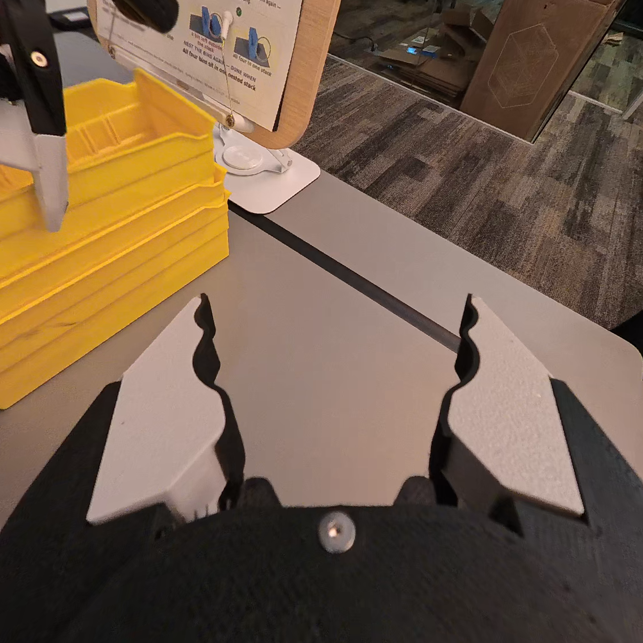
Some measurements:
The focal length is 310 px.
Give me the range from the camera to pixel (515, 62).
Maybe 1865mm.
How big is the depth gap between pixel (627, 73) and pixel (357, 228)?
By about 2646mm.
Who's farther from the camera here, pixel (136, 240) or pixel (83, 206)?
Pixel (136, 240), I'd say.
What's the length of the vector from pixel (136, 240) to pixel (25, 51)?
That's roughly 140mm.
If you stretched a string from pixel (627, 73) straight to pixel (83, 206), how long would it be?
It comes to 5235mm.
